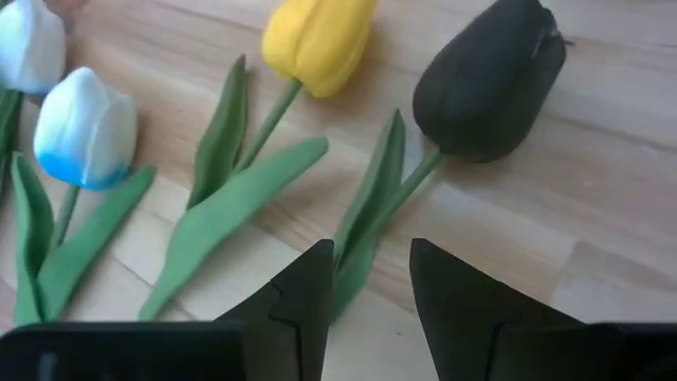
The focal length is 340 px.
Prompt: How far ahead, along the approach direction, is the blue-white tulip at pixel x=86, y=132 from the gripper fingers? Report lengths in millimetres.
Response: 39 mm

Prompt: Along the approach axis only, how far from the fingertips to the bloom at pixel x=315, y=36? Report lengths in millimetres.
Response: 25 mm

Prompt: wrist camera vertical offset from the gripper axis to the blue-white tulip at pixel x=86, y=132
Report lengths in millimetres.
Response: up: 30 mm

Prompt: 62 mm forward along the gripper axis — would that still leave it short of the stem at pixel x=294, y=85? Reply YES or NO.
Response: NO

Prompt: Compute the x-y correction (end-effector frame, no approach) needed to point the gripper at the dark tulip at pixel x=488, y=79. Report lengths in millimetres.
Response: right: 27 mm, up: 52 mm

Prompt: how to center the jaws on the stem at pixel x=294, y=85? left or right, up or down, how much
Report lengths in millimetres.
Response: left: 27 mm, up: 48 mm

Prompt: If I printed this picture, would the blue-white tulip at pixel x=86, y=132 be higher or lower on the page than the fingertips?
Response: higher

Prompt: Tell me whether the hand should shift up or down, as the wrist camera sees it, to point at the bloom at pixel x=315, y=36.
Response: up

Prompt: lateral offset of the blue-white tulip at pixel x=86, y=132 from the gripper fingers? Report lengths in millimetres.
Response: left: 112 mm

